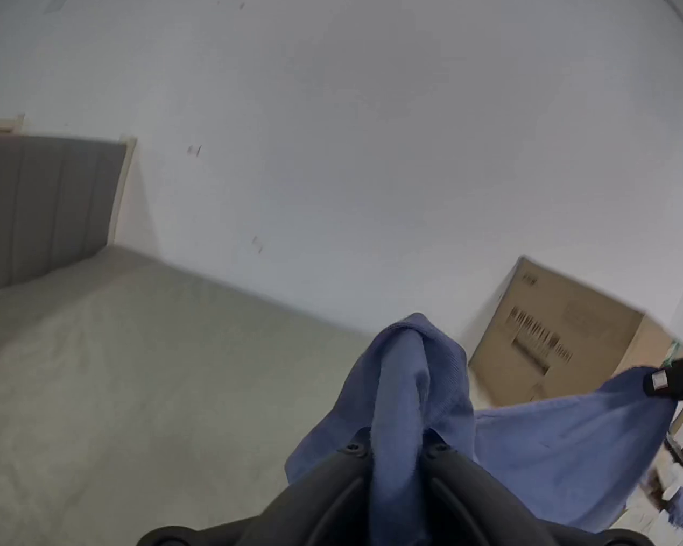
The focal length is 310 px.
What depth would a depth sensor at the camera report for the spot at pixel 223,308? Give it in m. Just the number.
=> 0.860
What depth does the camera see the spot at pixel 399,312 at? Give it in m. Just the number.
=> 1.086
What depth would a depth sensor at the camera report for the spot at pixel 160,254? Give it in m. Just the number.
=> 1.003
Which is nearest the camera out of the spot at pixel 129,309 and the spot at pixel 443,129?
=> spot at pixel 129,309
